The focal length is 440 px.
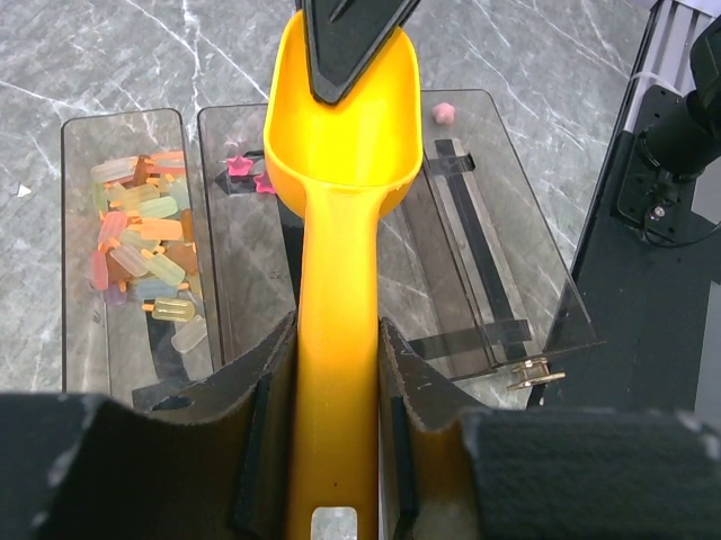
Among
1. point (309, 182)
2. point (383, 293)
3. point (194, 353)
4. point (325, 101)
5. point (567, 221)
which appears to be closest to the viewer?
point (309, 182)

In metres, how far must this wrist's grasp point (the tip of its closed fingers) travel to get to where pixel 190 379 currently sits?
0.191

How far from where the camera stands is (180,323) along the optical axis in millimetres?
312

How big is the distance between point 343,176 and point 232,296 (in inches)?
6.56

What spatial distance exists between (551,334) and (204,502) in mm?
343

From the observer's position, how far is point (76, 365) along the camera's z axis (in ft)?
0.956

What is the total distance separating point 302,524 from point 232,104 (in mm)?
378

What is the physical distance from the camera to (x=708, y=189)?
0.443 m

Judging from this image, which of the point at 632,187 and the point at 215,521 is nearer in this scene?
the point at 215,521

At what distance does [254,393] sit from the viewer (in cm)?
8.3

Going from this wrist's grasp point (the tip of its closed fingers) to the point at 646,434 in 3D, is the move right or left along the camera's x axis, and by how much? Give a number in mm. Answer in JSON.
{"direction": "right", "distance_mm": 28}

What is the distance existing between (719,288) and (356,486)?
0.436 meters

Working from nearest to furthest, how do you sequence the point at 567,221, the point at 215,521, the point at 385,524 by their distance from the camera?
1. the point at 215,521
2. the point at 385,524
3. the point at 567,221

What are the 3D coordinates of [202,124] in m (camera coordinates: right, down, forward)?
(-0.137, -0.131, 0.385)

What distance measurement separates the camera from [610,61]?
1.669 feet

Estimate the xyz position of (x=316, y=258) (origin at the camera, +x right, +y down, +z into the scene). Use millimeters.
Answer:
(-13, -4, 130)

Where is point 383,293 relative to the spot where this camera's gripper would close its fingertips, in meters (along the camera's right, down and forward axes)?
(0.025, -0.002, 0.196)

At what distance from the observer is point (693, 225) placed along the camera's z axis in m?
0.417

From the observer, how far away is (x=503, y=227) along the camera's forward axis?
1.275ft

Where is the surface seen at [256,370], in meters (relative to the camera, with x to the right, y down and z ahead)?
(-0.022, 0.021, 0.096)

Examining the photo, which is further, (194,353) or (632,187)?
(632,187)

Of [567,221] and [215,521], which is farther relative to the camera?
[567,221]

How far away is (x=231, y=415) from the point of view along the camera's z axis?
6.7cm

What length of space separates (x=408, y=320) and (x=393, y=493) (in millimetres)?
259

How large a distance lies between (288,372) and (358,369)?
1.8 centimetres

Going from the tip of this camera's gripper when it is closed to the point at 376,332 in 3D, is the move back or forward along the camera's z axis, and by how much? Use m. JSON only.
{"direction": "back", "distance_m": 0.024}

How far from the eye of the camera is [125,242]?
319 millimetres
